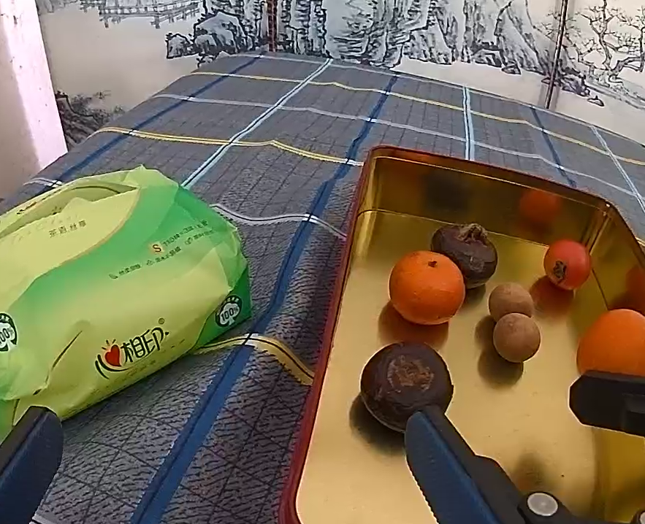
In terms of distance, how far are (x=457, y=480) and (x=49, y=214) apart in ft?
0.584

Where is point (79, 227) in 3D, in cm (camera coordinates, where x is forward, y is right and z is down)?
(16.2, -9.7, -1.5)

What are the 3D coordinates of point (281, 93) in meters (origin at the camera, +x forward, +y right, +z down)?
(0.503, -0.042, -0.198)

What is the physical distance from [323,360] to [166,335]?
0.067 meters

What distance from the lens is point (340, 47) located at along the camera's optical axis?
70.9 centimetres

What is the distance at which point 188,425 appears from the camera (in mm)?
152

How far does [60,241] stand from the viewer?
0.505 feet

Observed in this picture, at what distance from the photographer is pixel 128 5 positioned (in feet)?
2.231

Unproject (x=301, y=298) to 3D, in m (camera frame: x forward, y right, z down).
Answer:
(0.220, -0.010, 0.018)

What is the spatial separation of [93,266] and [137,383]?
0.180ft

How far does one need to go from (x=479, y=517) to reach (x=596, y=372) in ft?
0.287

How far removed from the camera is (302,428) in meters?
0.121

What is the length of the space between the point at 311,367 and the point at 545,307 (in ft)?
0.497

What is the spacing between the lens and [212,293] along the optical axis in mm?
181

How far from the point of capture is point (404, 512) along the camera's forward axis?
150 millimetres

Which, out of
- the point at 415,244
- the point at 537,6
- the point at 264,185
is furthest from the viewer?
the point at 537,6

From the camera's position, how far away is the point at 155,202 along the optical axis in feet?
0.622

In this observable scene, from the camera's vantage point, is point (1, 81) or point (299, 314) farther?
point (1, 81)

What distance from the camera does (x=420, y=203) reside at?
296 millimetres

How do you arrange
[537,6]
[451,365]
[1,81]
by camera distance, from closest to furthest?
[451,365]
[537,6]
[1,81]

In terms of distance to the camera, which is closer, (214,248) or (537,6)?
(214,248)

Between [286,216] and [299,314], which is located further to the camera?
[286,216]

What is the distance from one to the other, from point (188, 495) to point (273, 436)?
4.2 cm
